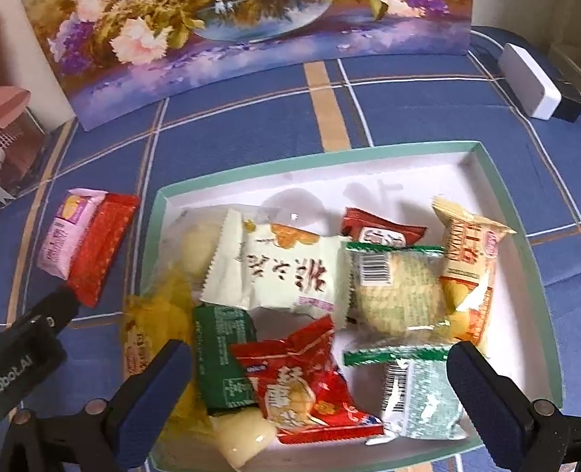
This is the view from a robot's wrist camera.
Q: Give me the range from the camera to pixel column 433, row 263.
A: 0.172 meters
Q: From the camera, how far is the snack box near column 506, row 194? Not visible? Then just say "none".
A: 0.198 meters
Q: What is the Euclidean distance between pixel column 290, row 431 and pixel column 533, row 132?
A: 0.382 meters
